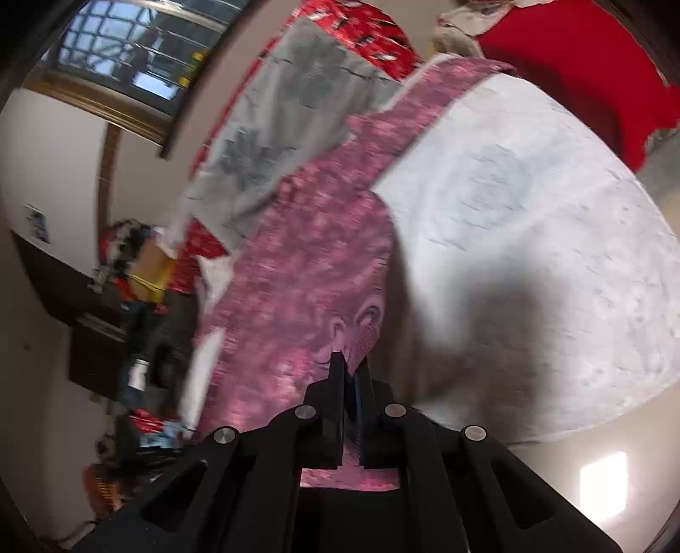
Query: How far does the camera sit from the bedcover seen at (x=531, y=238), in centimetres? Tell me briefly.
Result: About 16.4 centimetres.
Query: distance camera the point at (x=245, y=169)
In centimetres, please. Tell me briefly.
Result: The camera is 55.8 centimetres from the point at (x=245, y=169).
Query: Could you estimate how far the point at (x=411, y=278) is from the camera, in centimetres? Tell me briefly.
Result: Estimated at 24.7 centimetres.
